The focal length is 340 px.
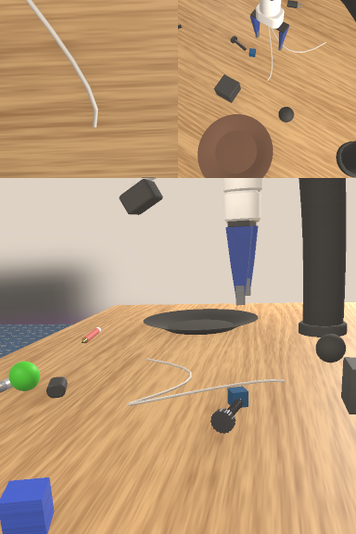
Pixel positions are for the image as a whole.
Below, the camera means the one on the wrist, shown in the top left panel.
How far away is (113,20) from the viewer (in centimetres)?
23.6

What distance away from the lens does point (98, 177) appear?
30.7 cm

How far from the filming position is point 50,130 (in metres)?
0.276

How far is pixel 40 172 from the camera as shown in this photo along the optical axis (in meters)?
0.297

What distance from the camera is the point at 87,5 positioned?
0.229 meters

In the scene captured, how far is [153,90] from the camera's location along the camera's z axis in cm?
26.8
